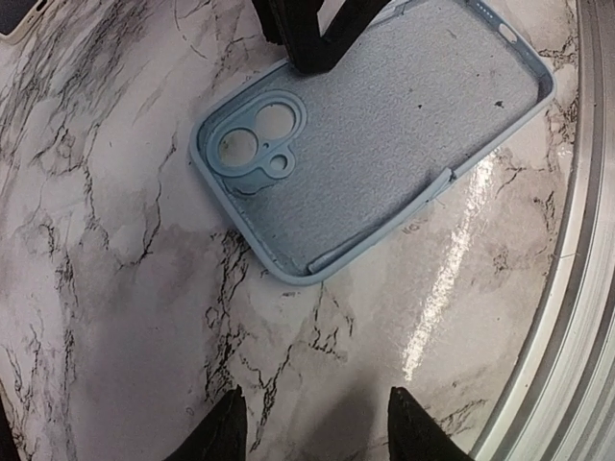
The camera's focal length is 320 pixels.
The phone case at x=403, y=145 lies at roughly 11.7 cm from the camera.
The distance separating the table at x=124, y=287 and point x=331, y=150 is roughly 9.9 cm.
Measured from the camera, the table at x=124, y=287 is 11.6 cm away.
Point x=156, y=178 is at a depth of 12.1 cm.
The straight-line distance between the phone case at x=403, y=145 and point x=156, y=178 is 9.9 cm.
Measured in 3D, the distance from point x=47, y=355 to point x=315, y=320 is 13.4 cm.
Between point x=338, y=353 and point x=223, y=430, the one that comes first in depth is point x=223, y=430.
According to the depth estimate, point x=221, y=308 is 11.3 cm from the camera.
